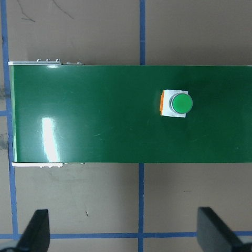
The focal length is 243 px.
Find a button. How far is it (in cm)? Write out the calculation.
Location: (179, 102)
Edge pixels: (170, 103), (192, 103)
Span in the image = 192 - 170 = 22 px
Actual span ~ 2.9 cm
Distance = focal length * actual span / span in the image = 243 * 2.9 / 22 = 32.0 cm
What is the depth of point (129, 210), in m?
0.462
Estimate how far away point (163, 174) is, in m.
0.455
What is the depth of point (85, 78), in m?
0.367
